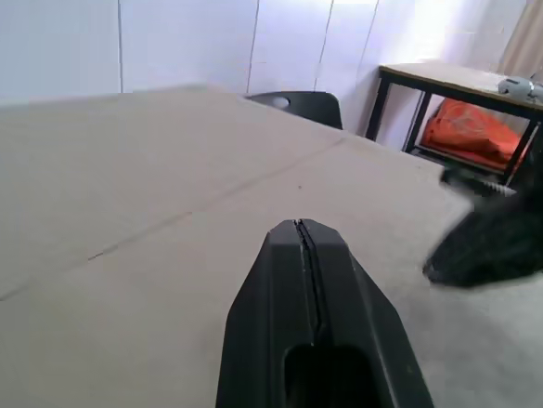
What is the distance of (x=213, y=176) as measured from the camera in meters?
0.421

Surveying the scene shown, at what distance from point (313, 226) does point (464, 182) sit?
0.176 metres

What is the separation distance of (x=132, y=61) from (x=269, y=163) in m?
0.362

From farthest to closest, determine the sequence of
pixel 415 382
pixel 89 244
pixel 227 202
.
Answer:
pixel 227 202 → pixel 89 244 → pixel 415 382

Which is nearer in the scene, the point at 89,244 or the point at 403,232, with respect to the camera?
the point at 89,244

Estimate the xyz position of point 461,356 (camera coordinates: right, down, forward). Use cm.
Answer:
(12.7, 10.2, 24.5)

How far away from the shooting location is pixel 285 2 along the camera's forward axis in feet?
2.905

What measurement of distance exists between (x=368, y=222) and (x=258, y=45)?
0.654 meters

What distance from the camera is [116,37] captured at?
0.602 m

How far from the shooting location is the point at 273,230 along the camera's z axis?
87mm

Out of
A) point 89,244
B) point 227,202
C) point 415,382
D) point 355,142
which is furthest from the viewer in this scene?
point 355,142

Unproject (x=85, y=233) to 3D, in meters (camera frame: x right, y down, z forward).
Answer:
(-0.150, 0.024, 0.292)

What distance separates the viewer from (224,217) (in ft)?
1.146

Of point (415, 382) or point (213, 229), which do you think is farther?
point (213, 229)

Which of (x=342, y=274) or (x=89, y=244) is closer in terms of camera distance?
(x=342, y=274)

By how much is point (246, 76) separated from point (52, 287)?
757 mm

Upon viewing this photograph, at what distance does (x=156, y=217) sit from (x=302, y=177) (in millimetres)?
199

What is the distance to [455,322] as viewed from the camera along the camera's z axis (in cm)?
27.2

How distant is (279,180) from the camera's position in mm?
442

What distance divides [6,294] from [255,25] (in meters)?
0.797

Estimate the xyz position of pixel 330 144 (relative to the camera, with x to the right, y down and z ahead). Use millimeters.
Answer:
(96, -97, 594)

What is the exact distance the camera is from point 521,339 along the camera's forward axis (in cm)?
26.9

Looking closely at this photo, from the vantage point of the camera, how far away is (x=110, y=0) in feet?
1.869
